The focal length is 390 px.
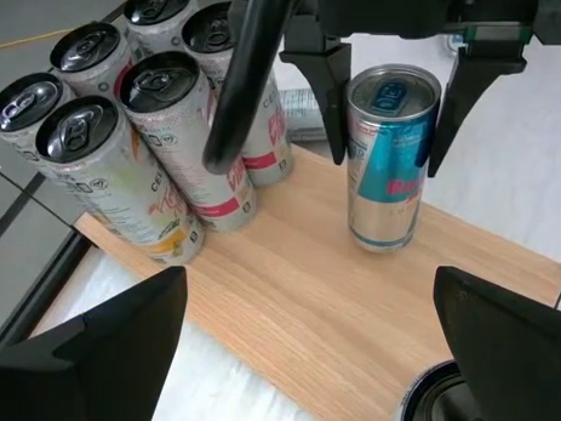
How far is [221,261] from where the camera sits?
33.8cm

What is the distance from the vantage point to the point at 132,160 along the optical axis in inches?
9.67

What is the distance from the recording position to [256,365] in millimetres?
287

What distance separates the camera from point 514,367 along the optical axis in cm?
7.6

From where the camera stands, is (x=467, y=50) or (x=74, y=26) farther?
(x=74, y=26)

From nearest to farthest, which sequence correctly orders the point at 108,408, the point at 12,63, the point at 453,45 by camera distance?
the point at 108,408 < the point at 453,45 < the point at 12,63

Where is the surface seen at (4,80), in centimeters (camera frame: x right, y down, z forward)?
(-150.5, -70.6, 208.0)

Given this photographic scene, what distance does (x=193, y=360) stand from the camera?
0.339m

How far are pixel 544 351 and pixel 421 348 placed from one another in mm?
225

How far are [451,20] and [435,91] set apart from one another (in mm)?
39

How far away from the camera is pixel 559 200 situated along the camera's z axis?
1.201 feet

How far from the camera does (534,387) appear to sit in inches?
2.82

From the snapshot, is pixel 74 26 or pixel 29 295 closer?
pixel 29 295

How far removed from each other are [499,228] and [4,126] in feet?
1.324

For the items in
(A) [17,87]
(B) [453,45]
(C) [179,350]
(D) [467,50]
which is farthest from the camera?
(B) [453,45]

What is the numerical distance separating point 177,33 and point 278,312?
224mm

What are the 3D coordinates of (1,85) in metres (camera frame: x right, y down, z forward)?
(-1.508, -0.675, 2.065)

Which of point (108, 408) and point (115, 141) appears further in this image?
point (115, 141)

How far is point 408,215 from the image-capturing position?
26.8 centimetres

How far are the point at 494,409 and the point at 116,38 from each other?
11.79 inches

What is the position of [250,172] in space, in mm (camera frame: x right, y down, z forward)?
(-28, -34, 354)

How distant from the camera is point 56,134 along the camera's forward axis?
0.771 feet
